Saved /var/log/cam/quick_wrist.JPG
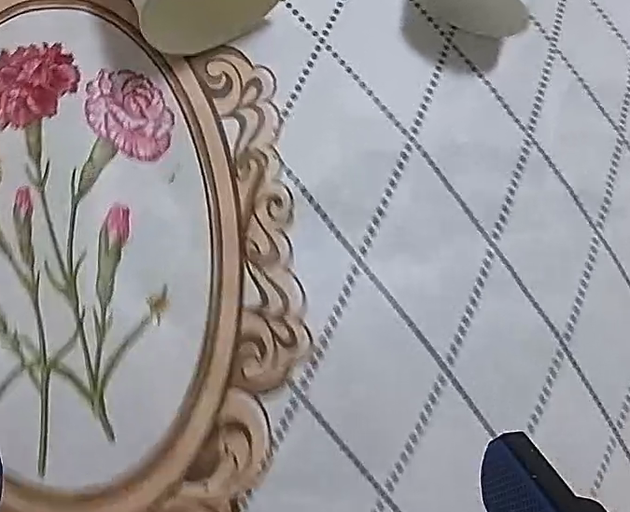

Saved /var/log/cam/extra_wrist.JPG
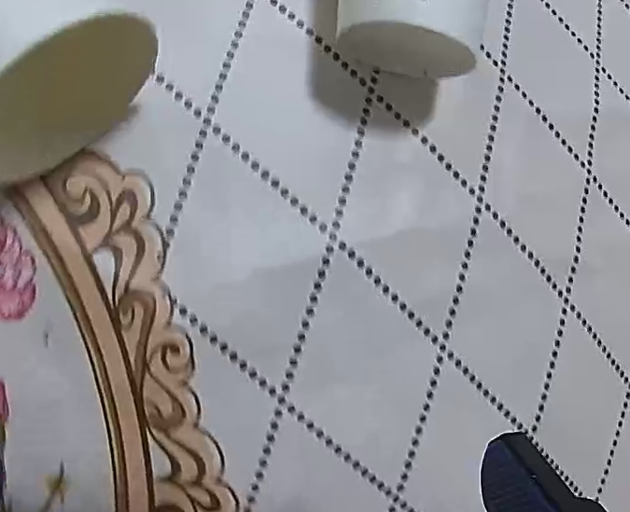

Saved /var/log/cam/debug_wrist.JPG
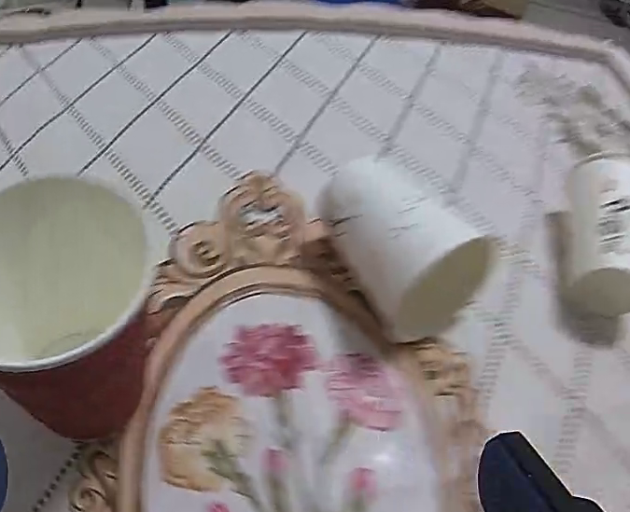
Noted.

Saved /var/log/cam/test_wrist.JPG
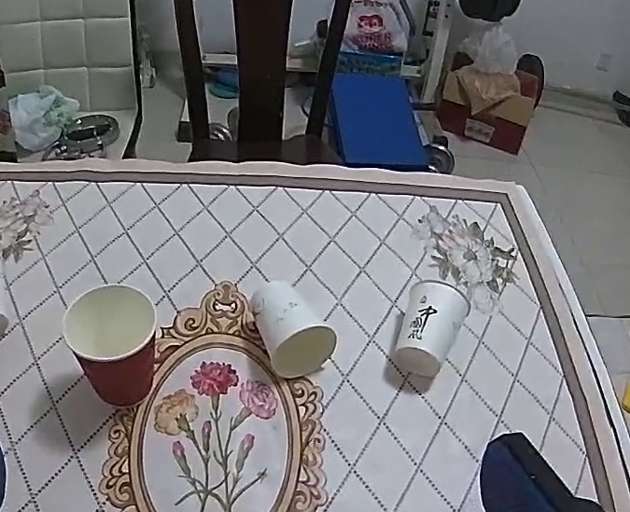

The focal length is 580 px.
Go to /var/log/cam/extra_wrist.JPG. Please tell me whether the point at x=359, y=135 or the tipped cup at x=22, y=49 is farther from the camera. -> The point at x=359, y=135.
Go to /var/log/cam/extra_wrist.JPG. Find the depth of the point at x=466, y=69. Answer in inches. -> 7.9 in.
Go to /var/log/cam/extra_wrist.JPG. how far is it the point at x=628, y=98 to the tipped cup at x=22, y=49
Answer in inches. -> 10.9 in.
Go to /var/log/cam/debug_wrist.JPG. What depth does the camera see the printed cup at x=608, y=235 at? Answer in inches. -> 12.4 in.
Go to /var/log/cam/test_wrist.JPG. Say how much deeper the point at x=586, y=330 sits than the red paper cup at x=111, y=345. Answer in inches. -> 7.7 in.
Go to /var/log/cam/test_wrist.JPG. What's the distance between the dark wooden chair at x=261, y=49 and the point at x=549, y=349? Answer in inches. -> 38.4 in.
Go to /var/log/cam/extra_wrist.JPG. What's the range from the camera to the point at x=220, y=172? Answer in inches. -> 8.0 in.
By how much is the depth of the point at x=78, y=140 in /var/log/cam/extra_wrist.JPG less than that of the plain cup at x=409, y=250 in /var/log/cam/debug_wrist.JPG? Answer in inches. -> 3.6 in.
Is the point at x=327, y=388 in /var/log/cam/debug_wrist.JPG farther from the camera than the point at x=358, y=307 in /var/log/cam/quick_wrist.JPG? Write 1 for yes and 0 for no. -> 1
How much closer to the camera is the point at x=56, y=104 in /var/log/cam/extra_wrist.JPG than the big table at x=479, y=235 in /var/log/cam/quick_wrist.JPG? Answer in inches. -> 4.3 in.
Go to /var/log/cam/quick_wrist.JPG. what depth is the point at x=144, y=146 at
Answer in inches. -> 9.3 in.
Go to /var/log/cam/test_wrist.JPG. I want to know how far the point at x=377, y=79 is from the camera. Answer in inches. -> 80.2 in.
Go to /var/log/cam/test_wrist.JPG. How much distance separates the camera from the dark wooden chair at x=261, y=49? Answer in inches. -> 51.4 in.
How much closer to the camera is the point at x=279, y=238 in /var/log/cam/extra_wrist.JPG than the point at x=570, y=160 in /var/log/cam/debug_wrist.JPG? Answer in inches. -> 9.0 in.
